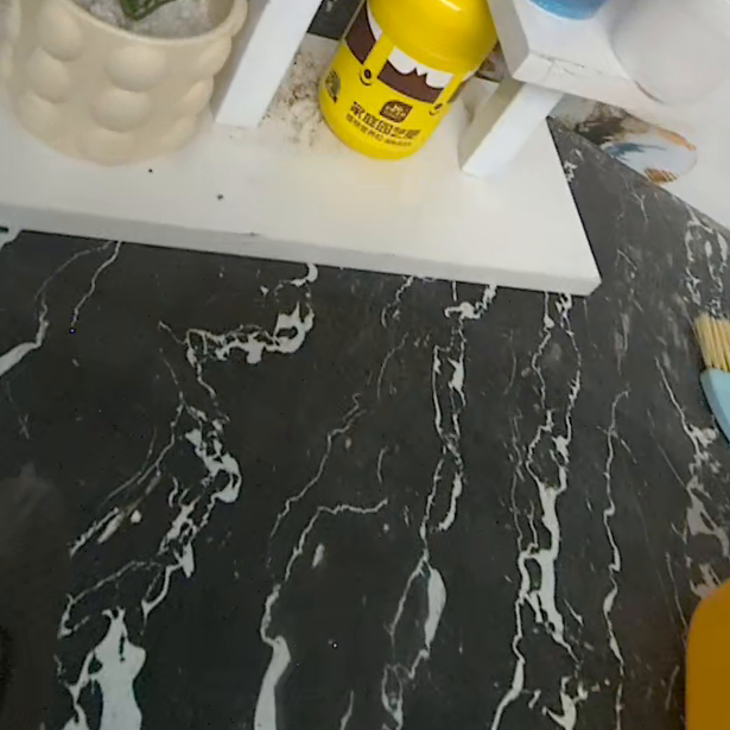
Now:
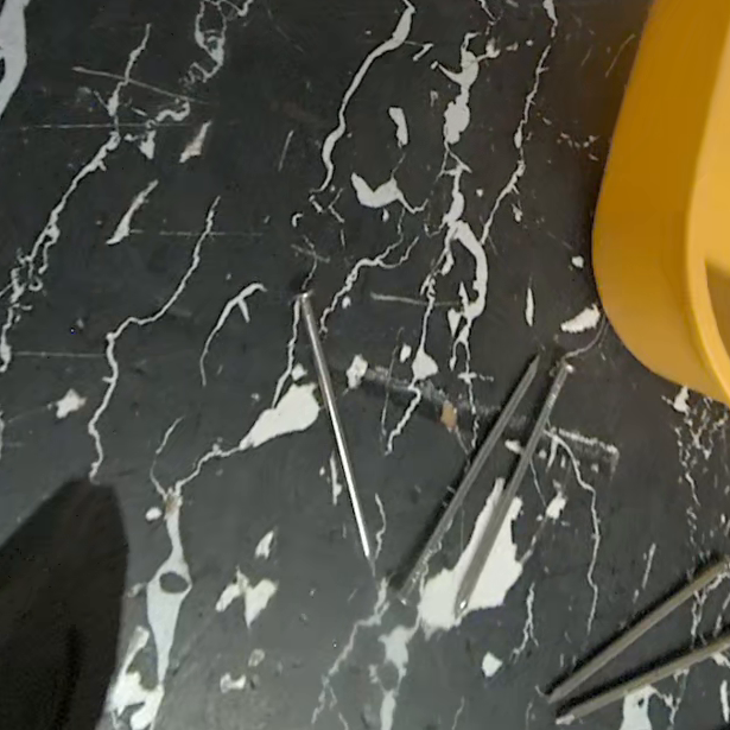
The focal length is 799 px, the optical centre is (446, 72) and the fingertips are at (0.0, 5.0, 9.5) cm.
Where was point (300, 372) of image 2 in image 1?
out of view
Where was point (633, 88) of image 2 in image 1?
[690, 719]
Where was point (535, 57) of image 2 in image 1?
[613, 696]
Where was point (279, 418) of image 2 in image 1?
out of view
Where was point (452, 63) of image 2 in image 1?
[557, 707]
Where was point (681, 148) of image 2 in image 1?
out of view
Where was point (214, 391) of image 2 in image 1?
out of view
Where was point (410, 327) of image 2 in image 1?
out of view
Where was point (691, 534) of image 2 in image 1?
out of view
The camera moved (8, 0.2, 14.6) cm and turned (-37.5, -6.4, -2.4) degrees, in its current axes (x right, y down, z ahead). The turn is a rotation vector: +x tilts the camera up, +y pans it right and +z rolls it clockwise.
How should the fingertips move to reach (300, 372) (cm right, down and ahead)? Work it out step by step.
Match in image 1: out of view, so can't triangulate
Depth by eye: about 21.9 cm
Right of the camera: about -4.0 cm
Down from the camera: about 7.7 cm
From the fingertips = (right, down, depth) - fingertips = (-4.0, 7.7, 21.9) - (0.0, 5.0, 9.5) = (-4.0, 2.7, 12.4) cm
Would the fingertips close on that exact spot? no
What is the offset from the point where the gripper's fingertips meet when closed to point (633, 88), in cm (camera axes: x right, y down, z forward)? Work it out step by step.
Match in image 1: (690, 719)
Lens distortion: small, but non-square pixels can throw off triangulation
Depth by eye: about 26.1 cm
Right of the camera = (x - centre x) * depth / focal length = (633 - 446) * 26.1 / 799 = 6.1 cm
Down from the camera = (y - centre y) * depth / focal length = (88 - 72) * 26.1 / 799 = 0.5 cm
From the fingertips = (right, down, depth) - fingertips = (6.1, 0.5, 26.1) - (0.0, 5.0, 9.5) = (6.1, -4.5, 16.6) cm
Would the fingertips close on that exact spot? no
